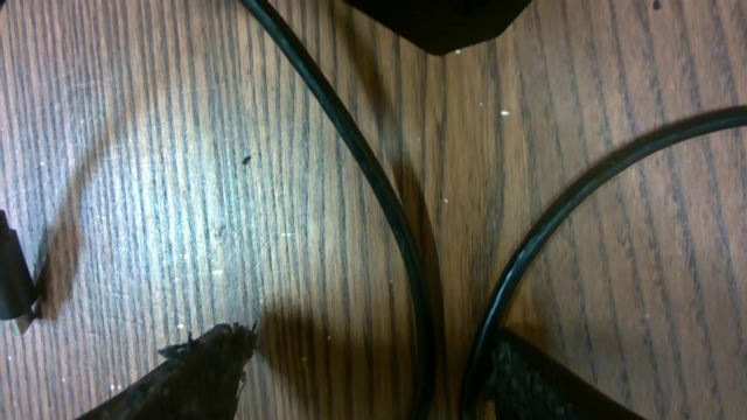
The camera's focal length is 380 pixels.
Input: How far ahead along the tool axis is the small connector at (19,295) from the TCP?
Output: 1.6 centimeters.
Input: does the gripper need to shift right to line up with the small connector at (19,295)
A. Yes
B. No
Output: B. No
